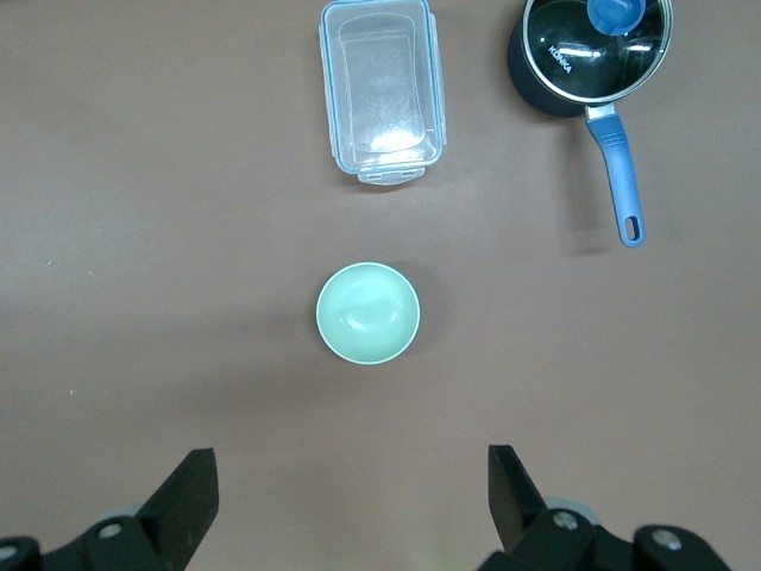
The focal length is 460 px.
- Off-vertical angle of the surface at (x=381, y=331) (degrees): 75 degrees
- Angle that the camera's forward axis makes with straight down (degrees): 6 degrees
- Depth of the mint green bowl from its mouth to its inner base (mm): 21 millimetres
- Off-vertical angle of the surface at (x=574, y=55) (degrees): 84 degrees
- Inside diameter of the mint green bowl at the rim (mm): 126 millimetres
